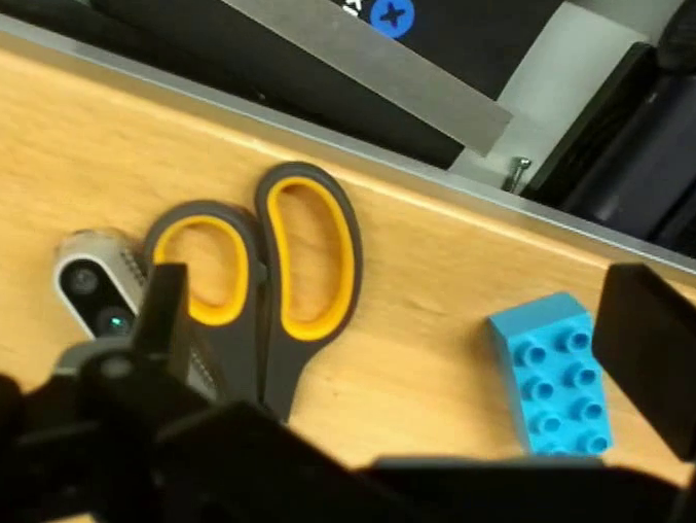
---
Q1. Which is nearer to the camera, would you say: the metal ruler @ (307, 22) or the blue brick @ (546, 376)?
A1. the blue brick

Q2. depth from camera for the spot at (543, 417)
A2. about 307 mm

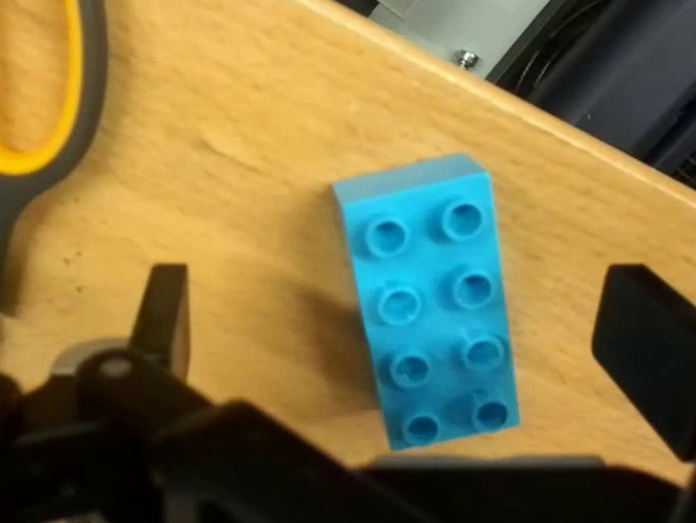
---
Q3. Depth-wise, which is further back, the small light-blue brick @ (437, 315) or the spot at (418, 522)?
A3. the small light-blue brick @ (437, 315)

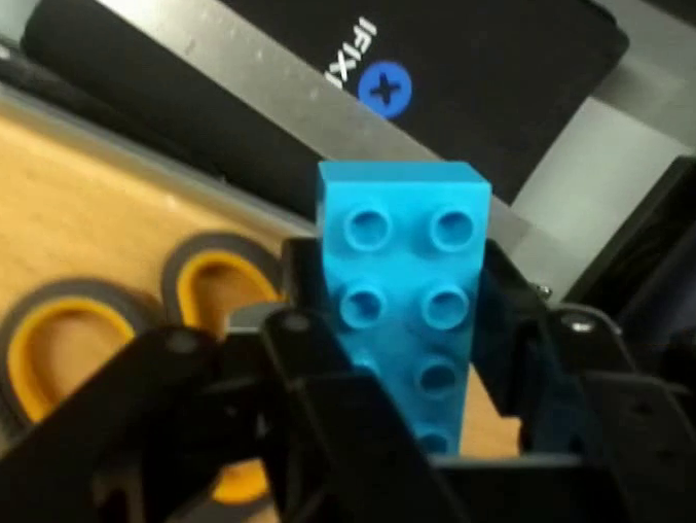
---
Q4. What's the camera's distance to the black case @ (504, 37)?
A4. about 315 mm

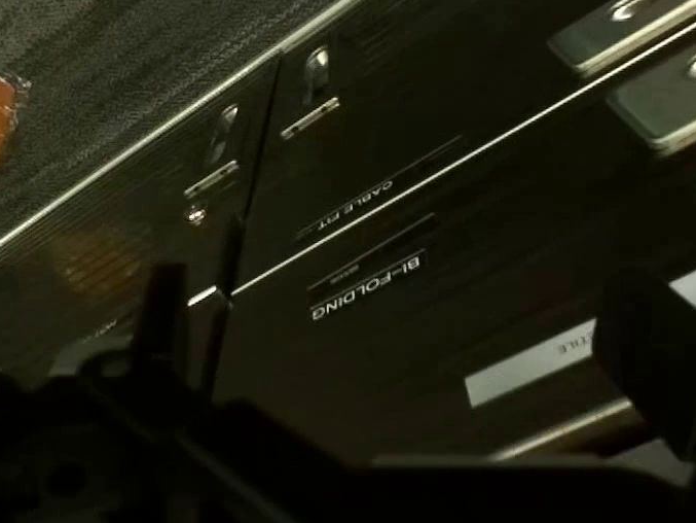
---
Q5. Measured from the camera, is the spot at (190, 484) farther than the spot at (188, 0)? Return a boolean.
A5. false

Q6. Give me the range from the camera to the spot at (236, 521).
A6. about 85 mm

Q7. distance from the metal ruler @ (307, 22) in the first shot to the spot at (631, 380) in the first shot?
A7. about 269 mm

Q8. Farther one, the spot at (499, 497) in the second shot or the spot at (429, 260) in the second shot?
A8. the spot at (429, 260) in the second shot

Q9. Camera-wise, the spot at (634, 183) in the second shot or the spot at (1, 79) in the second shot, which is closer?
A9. the spot at (1, 79) in the second shot

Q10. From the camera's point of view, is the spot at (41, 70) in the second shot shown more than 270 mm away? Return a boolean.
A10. false

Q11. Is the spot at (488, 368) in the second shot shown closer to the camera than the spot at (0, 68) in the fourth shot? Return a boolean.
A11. true

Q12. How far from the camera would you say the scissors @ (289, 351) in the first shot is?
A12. about 277 mm

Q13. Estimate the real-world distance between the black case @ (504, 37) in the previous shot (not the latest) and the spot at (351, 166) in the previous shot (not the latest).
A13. about 184 mm

